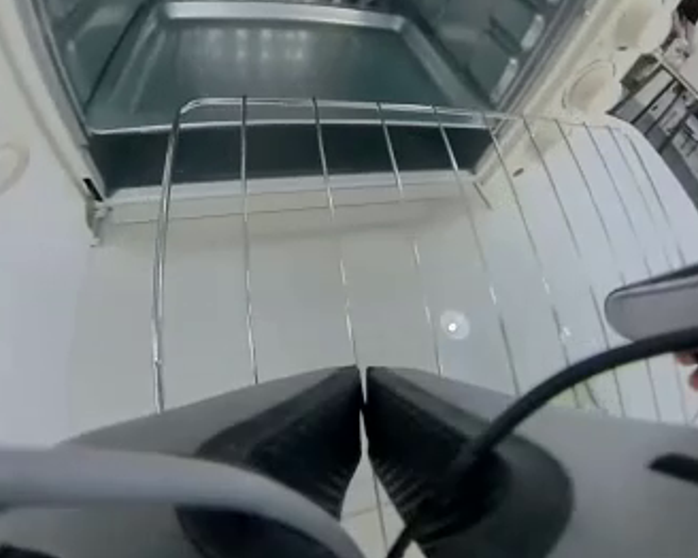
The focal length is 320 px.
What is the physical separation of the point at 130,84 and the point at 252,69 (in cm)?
10.3

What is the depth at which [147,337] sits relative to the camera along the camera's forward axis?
197 mm

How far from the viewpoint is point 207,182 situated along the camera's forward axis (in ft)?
0.747

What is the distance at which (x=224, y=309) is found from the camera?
214mm

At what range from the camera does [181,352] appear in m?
0.199

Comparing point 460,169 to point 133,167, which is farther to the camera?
point 460,169

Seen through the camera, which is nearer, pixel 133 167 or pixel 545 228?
pixel 133 167

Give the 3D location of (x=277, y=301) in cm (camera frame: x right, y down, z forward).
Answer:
(-5.0, 1.6, 22.5)

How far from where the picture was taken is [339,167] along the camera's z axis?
26.1cm

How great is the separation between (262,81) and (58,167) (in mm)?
169

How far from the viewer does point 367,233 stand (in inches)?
10.22

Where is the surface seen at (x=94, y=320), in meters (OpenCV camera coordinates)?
(-0.171, 0.035, 0.190)

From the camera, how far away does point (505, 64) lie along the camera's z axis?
0.210 meters

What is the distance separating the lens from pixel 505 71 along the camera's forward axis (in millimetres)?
212

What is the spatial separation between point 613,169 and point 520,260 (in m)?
0.356

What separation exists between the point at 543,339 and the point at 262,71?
0.352 metres

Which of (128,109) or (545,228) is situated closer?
(128,109)

